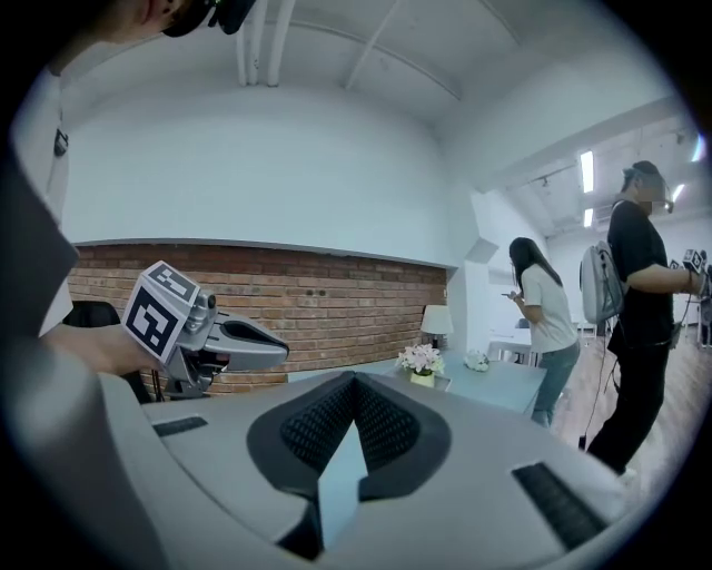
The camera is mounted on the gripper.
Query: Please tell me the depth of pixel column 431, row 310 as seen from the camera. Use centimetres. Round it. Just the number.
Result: 98
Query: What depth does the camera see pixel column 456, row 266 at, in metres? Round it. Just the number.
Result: 1.18
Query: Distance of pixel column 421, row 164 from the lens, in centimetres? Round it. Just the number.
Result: 115
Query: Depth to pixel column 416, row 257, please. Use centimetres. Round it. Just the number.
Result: 101
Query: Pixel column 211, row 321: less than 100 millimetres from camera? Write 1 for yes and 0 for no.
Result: 0
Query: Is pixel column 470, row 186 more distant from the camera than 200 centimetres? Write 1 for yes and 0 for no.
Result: 0
